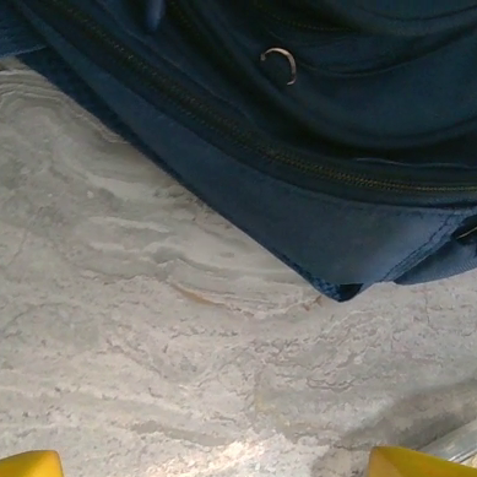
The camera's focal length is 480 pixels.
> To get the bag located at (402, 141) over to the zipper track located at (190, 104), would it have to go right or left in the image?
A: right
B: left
B
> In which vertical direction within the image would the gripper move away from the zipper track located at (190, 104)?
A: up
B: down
B
